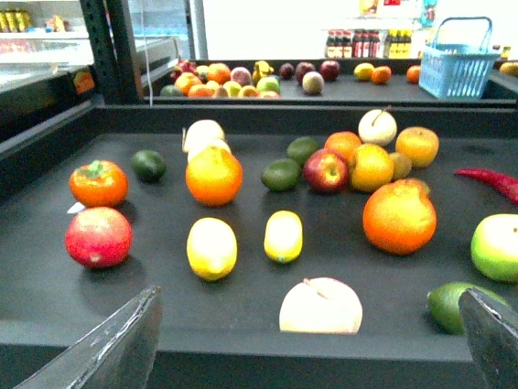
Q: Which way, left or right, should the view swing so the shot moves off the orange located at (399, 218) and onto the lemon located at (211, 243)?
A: Left
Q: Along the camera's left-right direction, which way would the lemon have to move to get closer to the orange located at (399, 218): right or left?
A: Right
